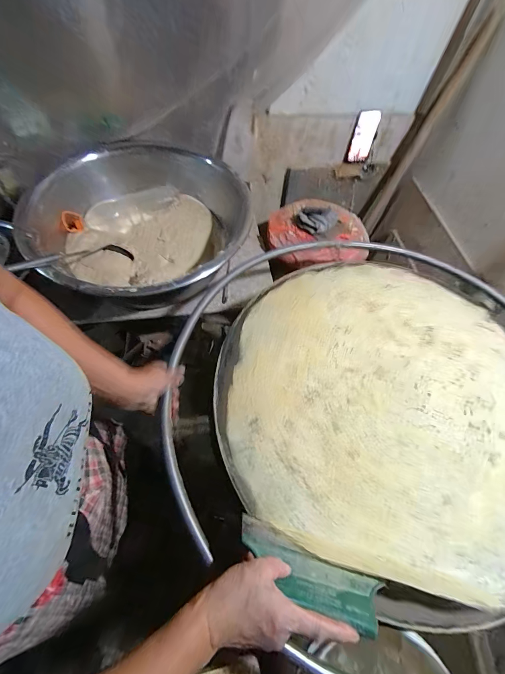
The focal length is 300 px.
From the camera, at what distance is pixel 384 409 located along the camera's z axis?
54.2 cm

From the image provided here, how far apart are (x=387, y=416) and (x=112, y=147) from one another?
3.514 feet

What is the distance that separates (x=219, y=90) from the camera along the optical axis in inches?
33.67

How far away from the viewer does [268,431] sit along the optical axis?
51.1 centimetres

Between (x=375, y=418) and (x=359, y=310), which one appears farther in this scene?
(x=359, y=310)

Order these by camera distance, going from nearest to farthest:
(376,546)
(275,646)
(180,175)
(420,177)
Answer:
(275,646), (376,546), (180,175), (420,177)

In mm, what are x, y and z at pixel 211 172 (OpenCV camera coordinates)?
(-132, -519, 954)

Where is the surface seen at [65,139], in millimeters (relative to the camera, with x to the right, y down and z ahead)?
(-585, -617, 933)

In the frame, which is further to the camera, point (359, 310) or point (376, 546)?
point (359, 310)

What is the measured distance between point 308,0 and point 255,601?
1228 millimetres

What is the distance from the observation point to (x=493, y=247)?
98.1cm

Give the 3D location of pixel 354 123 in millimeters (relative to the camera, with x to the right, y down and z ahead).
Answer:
(334, -705, 1005)

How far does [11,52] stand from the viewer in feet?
2.63

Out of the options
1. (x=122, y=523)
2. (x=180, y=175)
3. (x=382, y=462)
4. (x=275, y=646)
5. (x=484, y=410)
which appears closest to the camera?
(x=275, y=646)

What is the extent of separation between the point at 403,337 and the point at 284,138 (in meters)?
0.81

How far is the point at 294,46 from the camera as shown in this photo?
2.762 ft

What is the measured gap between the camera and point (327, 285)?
67.6cm

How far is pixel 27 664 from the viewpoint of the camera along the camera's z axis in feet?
2.07

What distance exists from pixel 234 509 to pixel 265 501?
2.050ft

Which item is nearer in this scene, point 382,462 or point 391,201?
point 382,462

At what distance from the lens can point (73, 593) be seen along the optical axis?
0.47m

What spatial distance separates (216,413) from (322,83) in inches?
40.11

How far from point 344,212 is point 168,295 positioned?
649mm
